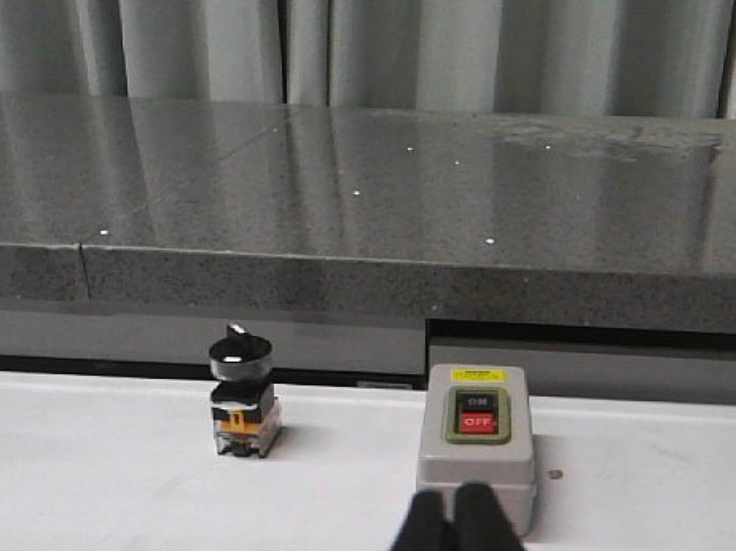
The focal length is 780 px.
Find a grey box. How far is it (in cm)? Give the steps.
Position in the image: (475, 462)
Edge pixels: (420, 445), (534, 453)
Size in the image = sqrt((534 - 420)^2 + (453 - 445)^2) = 114 px
Actual size: about 5.7 cm
Depth = focal length * actual size / size in the image = 780 * 5.7 / 114 = 39.0 cm
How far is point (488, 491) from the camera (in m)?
0.109
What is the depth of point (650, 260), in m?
0.515
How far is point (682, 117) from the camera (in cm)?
106.3
